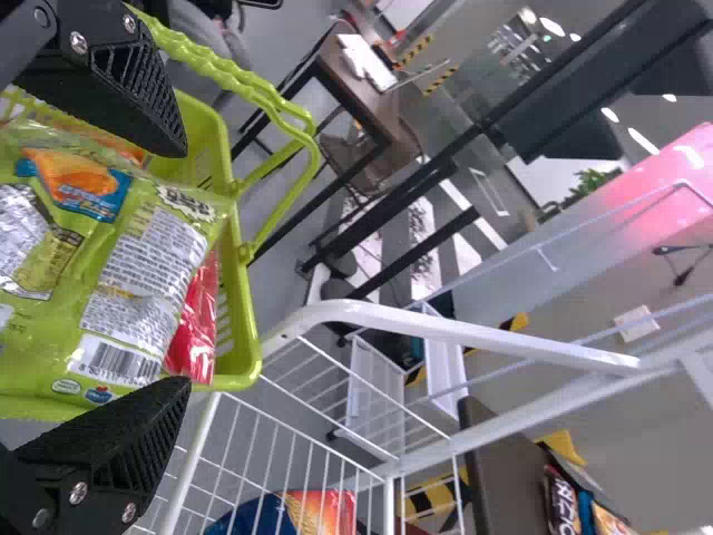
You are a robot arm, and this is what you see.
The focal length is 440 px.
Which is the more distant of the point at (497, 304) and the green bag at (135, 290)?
Probably the point at (497, 304).
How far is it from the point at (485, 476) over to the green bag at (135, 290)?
Looks like 1.03 m.
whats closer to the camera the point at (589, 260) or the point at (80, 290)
I'd say the point at (80, 290).
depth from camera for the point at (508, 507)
The point at (508, 507) sits about 1.05 m away.
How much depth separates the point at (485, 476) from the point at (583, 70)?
I'd say 0.50 m.
